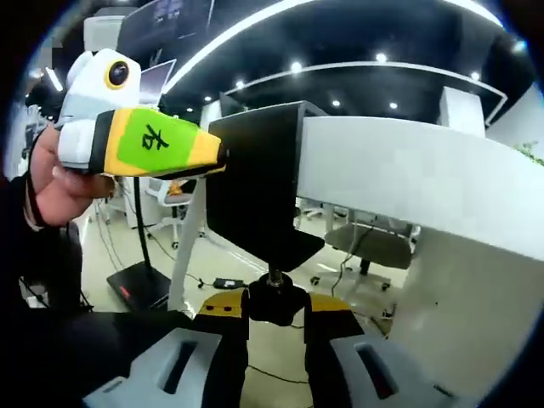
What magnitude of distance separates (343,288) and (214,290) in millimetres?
838

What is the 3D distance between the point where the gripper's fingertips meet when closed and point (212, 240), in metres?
1.64

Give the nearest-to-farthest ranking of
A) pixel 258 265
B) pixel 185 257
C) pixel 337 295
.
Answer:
pixel 185 257 → pixel 337 295 → pixel 258 265

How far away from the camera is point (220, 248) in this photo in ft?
4.85

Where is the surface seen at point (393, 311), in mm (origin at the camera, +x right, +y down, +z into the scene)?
(693, 655, 795)

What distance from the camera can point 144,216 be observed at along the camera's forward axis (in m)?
1.53

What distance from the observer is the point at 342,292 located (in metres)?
1.03

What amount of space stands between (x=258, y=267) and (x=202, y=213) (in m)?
0.80

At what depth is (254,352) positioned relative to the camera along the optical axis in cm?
56.5

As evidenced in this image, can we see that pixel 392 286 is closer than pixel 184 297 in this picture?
No

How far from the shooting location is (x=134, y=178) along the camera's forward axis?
2.080 feet

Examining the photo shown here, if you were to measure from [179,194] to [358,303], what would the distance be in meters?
1.58

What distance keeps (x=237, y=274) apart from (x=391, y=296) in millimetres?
1095

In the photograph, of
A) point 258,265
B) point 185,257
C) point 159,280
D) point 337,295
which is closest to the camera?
point 185,257

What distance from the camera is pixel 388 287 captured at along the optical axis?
105.7 cm

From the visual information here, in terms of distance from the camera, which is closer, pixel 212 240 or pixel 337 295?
pixel 337 295

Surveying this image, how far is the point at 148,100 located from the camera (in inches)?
18.39

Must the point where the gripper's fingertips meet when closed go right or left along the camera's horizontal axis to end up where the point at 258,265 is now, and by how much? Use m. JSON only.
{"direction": "left", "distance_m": 0.172}

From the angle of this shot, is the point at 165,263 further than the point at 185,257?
Yes

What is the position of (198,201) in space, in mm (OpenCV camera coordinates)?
(-294, -11, 602)

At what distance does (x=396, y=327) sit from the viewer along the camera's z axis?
22.63 inches

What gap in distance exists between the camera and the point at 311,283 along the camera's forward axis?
44.32 inches

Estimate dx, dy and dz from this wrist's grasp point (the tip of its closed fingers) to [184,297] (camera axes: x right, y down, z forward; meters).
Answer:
(-0.549, 0.465, 0.686)

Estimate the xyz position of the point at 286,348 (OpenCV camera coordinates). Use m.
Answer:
(0.030, 0.630, 0.605)

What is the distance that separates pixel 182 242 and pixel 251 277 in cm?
65.5

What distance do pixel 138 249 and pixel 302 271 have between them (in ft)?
4.55
